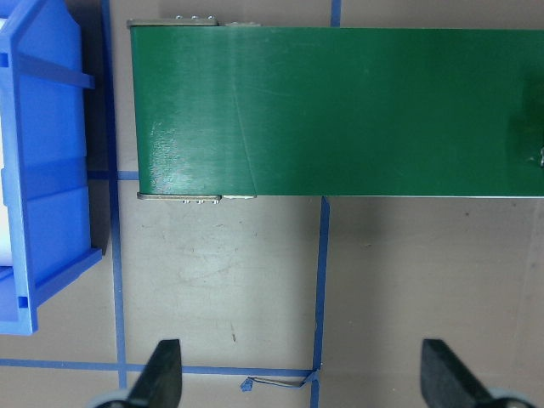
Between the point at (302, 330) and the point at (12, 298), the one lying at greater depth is the point at (302, 330).
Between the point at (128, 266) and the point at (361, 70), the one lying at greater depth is the point at (128, 266).
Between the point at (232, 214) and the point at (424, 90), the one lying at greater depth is the point at (232, 214).
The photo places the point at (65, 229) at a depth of 15.5 inches.
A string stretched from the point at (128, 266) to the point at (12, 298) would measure 4.8 inches.
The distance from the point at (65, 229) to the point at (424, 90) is 14.6 inches.
